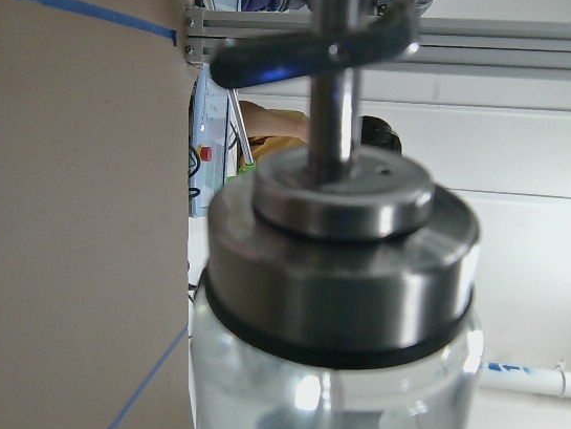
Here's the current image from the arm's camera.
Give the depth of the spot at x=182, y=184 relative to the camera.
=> about 64.1 cm
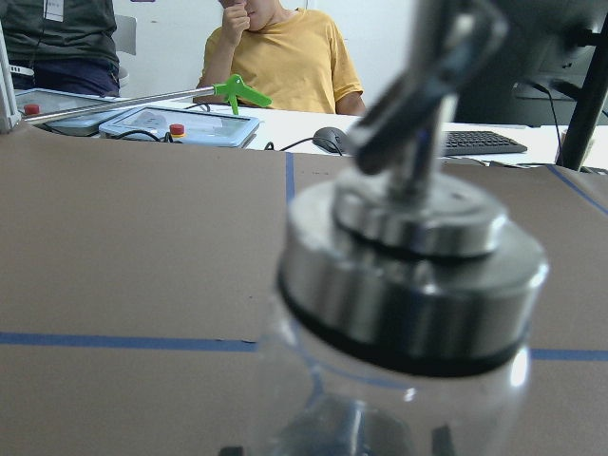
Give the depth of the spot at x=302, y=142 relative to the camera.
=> about 100.3 cm
